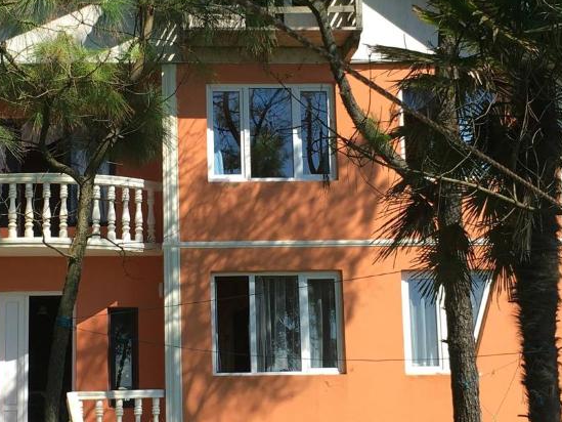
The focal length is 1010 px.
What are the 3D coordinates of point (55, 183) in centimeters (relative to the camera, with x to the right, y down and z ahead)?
(-337, -41, 1486)

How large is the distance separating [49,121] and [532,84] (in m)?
4.48

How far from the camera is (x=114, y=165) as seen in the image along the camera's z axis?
15853 millimetres

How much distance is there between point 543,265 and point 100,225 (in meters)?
8.16

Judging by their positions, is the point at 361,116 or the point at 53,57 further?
the point at 361,116

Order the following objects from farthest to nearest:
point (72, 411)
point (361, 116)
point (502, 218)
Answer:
point (72, 411), point (361, 116), point (502, 218)

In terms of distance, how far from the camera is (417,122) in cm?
1022

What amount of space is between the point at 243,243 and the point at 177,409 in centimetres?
261

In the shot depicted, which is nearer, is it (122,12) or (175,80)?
(122,12)

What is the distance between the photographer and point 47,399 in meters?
8.38

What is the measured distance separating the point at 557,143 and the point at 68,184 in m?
8.09

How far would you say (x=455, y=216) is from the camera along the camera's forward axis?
1002 centimetres

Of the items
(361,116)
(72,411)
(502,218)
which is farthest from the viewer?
(72,411)

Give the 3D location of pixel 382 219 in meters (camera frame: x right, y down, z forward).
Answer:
(1.52, 0.13, 15.29)

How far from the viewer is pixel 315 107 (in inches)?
615

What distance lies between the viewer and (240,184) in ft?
50.0

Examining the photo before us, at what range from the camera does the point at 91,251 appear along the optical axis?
14720 mm

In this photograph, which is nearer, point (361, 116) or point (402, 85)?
point (402, 85)

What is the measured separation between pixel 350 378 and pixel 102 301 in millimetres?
3975

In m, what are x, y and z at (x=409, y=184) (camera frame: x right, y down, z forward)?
(1.22, -0.25, 9.67)

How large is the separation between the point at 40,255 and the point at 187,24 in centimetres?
578

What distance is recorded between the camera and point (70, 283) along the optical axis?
8.76 m

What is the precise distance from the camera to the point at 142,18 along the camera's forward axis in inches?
423
